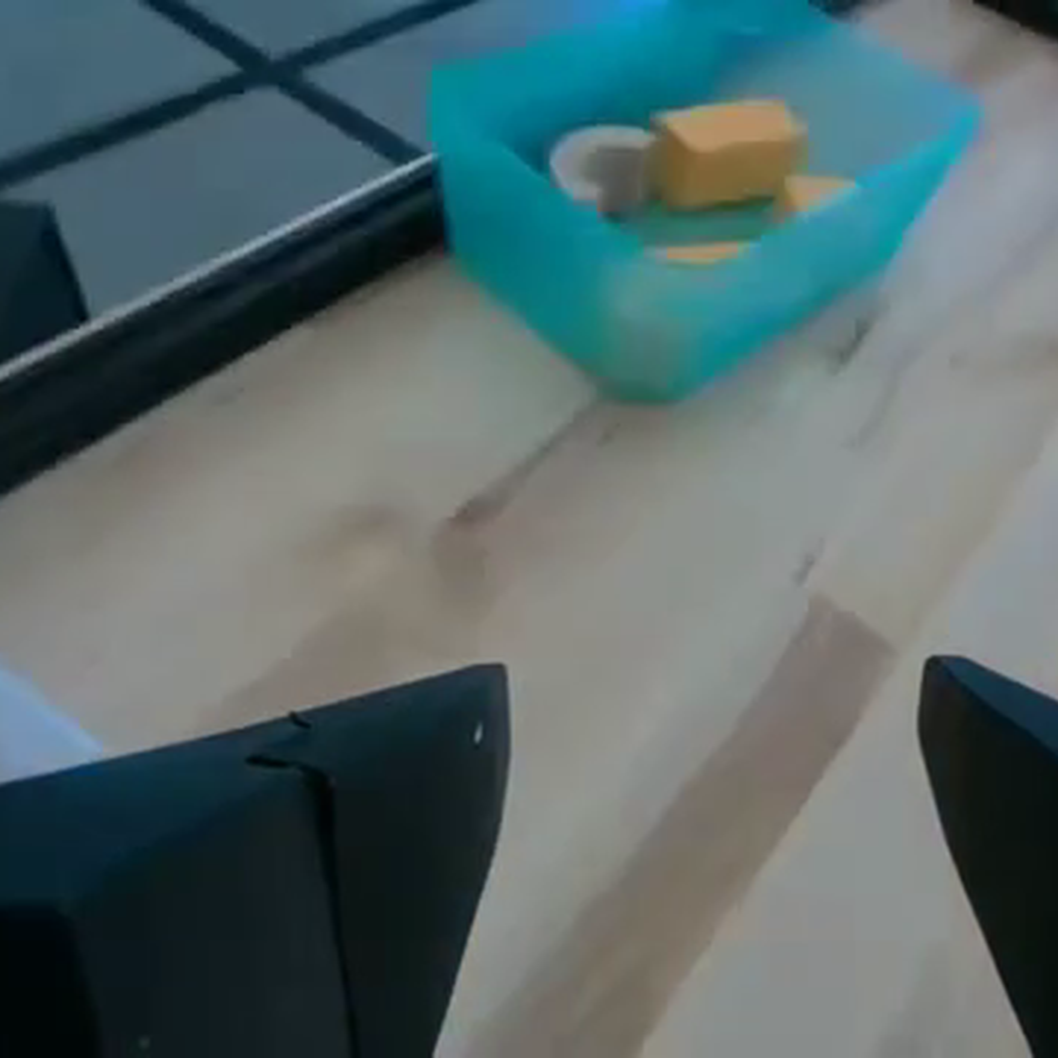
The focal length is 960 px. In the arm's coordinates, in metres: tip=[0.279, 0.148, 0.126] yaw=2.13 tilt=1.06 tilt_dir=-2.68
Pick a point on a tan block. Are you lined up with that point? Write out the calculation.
Tan block: pixel (727, 145)
Spot straight below the gripper: (575, 1014)
Gap right in the picture ≈ 0.044 m
Gap up in the picture ≈ 0.315 m
Picture right, in the arm's axes = (cos(yaw), sin(yaw)) = (cos(2.13), sin(2.13)) = (-0.531, 0.848)
Picture up, in the arm's axes = (-sin(yaw), cos(yaw)) = (-0.848, -0.531)
Move = gap right · picture right + gap up · picture up = 0.044 · (-0.531, 0.848) + 0.315 · (-0.848, -0.531) = (-0.290, -0.130) m
New position = tip + move = (0.279, 0.148) + (-0.290, -0.130) = (-0.011, 0.018) m
Distance to move = √((-0.290)² + (-0.130)²) = 0.318 m
Lined up (within 0.02 m)? 0.318 ≥ 0.02, so no
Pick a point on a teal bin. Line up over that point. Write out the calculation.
Teal bin: pixel (656, 321)
Spot straight below the gripper: (575, 1014)
Gap right in the picture ≈ 0.011 m
Gap up in the picture ≈ 0.184 m
Picture right, in the arm's axes = (cos(yaw), sin(yaw)) = (cos(2.13), sin(2.13)) = (-0.531, 0.848)
Picture up, in the arm's axes = (-sin(yaw), cos(yaw)) = (-0.848, -0.531)
Move = gap right · picture right + gap up · picture up = 0.011 · (-0.531, 0.848) + 0.184 · (-0.848, -0.531) = (-0.162, -0.088) m
New position = tip + move = (0.279, 0.148) + (-0.162, -0.088) = (0.117, 0.060) m
Distance to move = √((-0.162)² + (-0.088)²) = 0.184 m
Lined up to begin with (within 0.02 m)? 0.184 ≥ 0.02, so no
